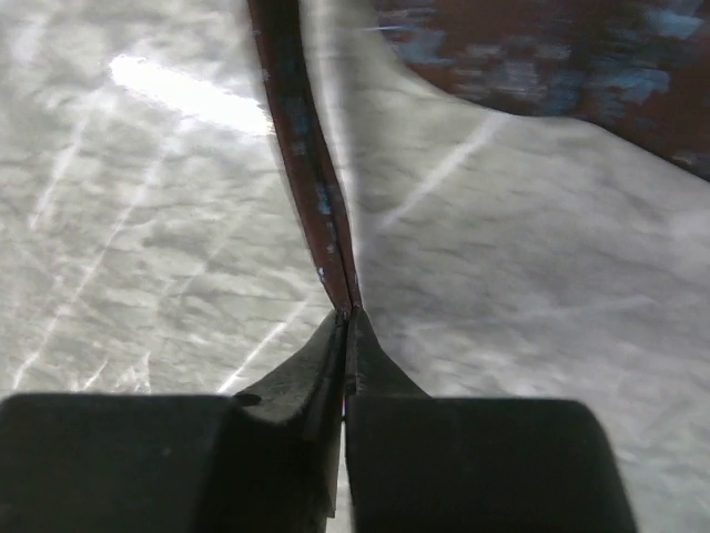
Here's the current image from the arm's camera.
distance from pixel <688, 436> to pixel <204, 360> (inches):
8
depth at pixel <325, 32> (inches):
5
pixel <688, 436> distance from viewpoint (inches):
7
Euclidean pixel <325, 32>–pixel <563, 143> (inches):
3
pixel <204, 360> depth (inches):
8
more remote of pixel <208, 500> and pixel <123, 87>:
pixel <123, 87>
